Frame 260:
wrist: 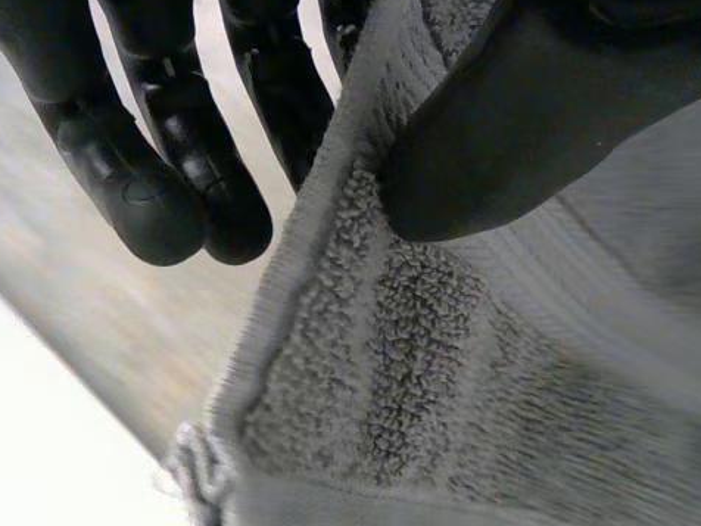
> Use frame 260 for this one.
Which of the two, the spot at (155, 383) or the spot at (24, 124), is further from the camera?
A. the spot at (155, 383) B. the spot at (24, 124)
B.
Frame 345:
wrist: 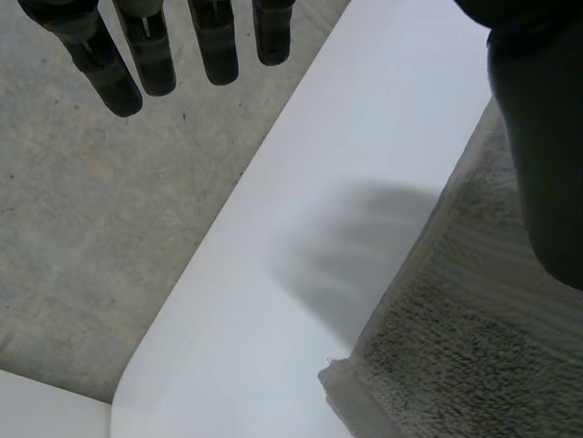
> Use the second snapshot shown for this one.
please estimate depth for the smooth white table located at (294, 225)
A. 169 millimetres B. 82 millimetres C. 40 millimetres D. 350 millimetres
D.
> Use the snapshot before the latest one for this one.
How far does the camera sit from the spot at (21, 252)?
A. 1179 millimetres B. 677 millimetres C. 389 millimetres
B.
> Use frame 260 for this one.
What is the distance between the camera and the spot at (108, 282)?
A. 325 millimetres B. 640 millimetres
B.
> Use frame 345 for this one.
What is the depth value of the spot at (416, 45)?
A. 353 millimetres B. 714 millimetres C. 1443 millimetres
A.
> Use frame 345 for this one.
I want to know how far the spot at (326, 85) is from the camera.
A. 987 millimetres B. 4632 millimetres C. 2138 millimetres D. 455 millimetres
D.
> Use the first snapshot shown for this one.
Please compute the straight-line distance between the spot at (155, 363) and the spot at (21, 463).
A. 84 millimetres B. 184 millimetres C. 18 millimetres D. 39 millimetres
B.
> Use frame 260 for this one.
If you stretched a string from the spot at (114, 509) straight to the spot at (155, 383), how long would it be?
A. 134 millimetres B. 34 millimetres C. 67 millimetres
A.
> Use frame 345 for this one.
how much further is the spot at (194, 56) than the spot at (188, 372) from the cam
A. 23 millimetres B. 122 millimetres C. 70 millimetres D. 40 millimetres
B.
